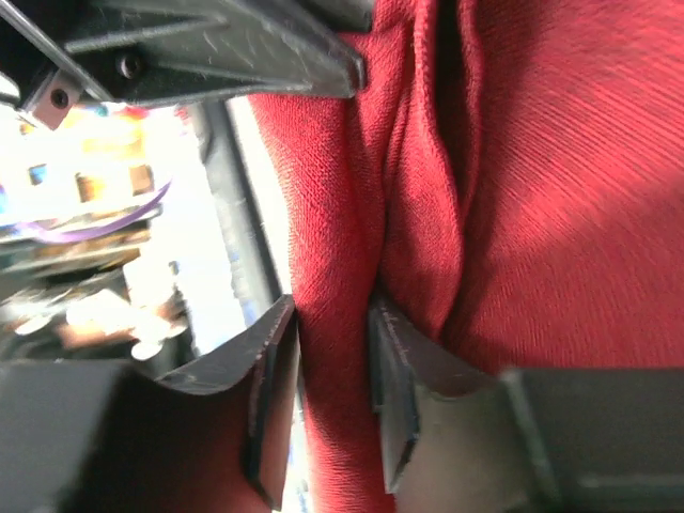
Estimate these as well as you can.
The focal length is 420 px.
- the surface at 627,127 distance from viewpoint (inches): 2.7
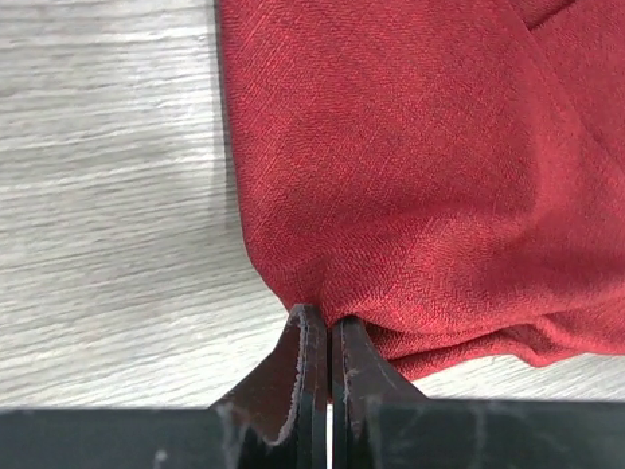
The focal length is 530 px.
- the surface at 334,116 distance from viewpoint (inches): 6.9
